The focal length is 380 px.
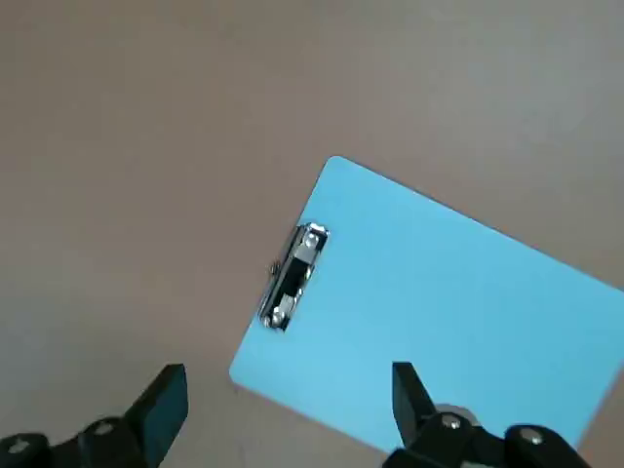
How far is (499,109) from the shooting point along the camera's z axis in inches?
12.40

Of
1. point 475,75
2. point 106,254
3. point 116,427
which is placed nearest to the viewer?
point 116,427

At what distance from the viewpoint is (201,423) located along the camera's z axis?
34.4 cm

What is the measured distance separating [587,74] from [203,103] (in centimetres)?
32.2

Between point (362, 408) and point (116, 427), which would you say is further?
point (362, 408)

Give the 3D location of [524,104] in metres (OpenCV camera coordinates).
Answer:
(0.177, -0.110, 0.314)

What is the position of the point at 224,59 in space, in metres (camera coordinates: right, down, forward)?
(-0.075, -0.149, 0.319)

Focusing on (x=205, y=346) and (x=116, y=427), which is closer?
(x=116, y=427)

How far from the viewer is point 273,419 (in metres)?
0.34

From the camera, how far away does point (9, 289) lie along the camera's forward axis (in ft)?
1.12

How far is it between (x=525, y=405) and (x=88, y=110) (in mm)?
464

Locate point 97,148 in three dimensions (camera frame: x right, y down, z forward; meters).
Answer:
(-0.188, -0.076, 0.328)

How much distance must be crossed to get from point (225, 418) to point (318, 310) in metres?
0.13

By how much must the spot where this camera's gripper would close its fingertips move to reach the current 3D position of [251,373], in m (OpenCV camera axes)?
(-0.047, 0.070, 0.184)

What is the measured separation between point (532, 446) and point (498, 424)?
0.980 ft

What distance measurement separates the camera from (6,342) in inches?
13.55

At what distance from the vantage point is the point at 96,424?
9.8 centimetres

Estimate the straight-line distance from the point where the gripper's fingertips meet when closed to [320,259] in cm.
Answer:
17.8

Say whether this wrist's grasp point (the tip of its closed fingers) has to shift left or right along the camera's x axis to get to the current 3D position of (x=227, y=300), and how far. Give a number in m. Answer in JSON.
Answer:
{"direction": "left", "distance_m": 0.067}

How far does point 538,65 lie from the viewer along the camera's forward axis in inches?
12.25

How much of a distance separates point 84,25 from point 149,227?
7.09 inches

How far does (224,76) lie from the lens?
12.59 inches

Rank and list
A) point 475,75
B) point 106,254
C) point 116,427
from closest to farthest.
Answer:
point 116,427 < point 475,75 < point 106,254

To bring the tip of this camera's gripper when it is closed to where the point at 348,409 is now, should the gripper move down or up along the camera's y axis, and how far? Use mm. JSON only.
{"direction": "down", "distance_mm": 102}

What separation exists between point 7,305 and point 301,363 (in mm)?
273

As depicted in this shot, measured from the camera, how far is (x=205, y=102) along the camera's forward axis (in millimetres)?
322

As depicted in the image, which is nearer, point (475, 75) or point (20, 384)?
point (475, 75)
